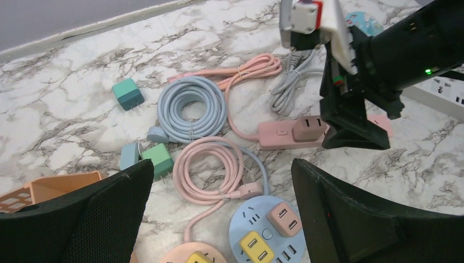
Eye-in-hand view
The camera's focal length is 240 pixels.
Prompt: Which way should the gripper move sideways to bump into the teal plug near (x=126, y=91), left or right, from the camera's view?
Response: left

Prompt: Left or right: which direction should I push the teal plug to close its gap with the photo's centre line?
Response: right

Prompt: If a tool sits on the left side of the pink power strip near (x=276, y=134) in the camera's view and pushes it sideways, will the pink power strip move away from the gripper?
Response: yes

